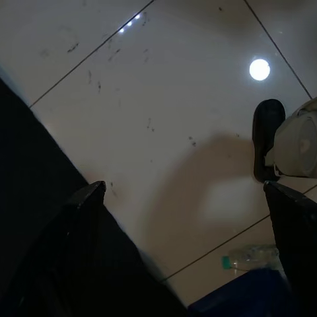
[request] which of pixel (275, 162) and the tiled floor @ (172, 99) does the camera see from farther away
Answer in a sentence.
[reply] The tiled floor @ (172, 99) is farther.
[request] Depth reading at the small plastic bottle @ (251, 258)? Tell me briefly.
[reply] Depth: 58.3 centimetres.
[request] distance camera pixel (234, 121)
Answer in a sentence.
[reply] I'd estimate 58.1 centimetres.
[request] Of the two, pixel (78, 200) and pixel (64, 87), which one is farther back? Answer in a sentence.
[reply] Pixel (64, 87) is the more distant one.
